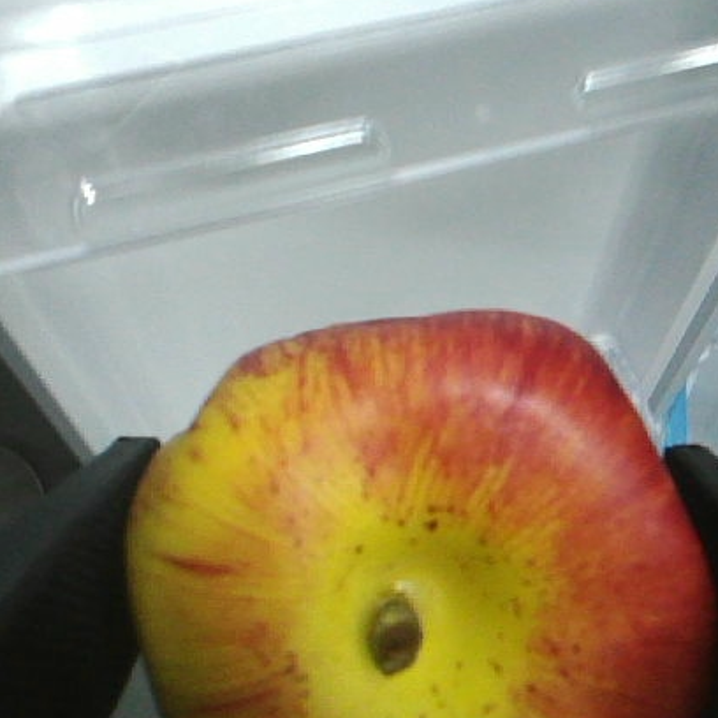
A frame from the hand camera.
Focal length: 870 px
the fridge relative offset (hand frame) = Left: 0.06m, up: 0.03m, forward: 0.13m
fingertips to the apple = 0.03m
